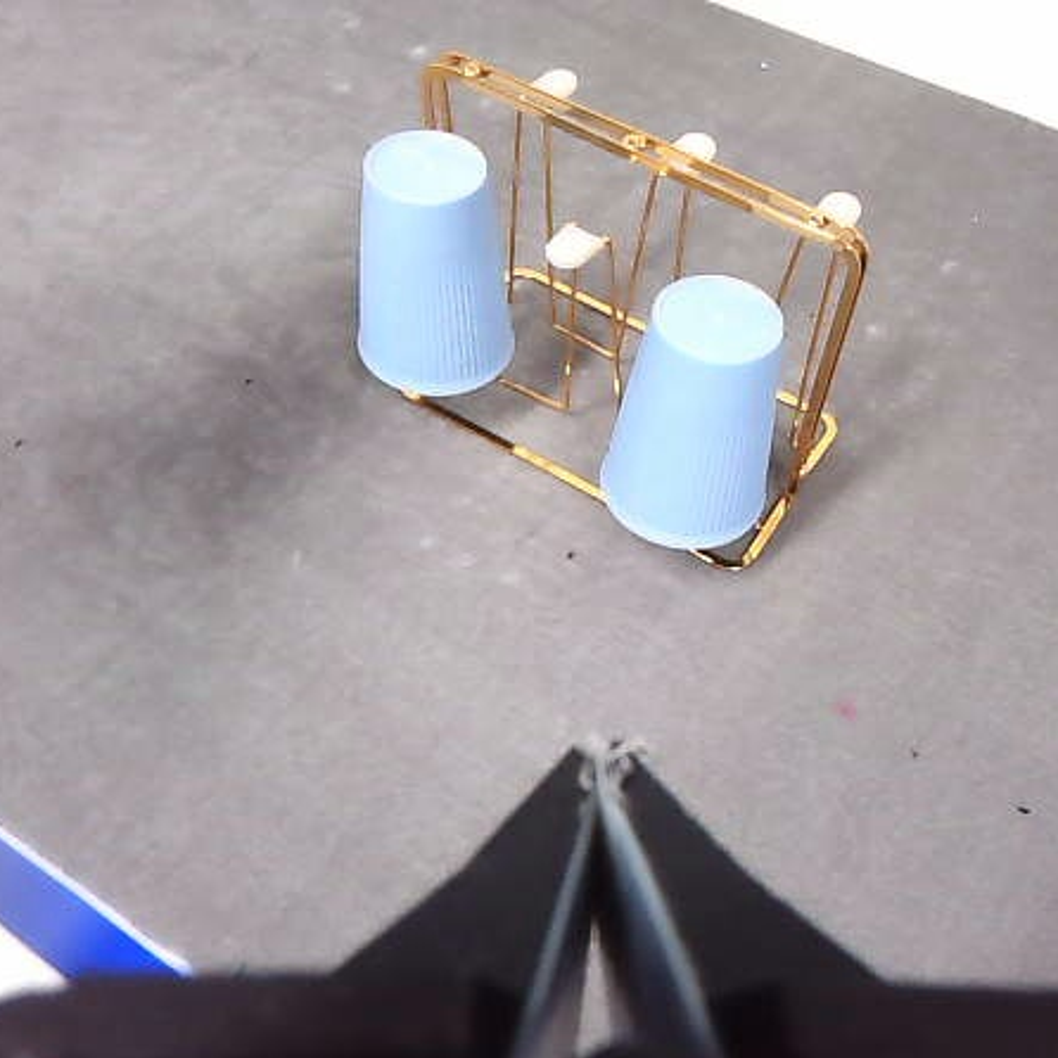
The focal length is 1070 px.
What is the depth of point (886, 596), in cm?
54.7
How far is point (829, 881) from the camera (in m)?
0.465
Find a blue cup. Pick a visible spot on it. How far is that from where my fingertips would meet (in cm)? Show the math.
Where the fingertips would meet: pixel (608, 772), depth ≈ 13.4 cm
Blue cup: pixel (435, 321), depth ≈ 48.7 cm
Forward = object depth - fingertip depth = 48.7 - 13.4 = 35.3 cm
Right of the fingertips ≈ -7.9 cm
Down from the fingertips ≈ -13.7 cm
Total distance = √(forward² + right² + down²) = √(35.3² + (-7.9)² + (-13.7)²) = 38.7 cm
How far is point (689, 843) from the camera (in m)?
0.103
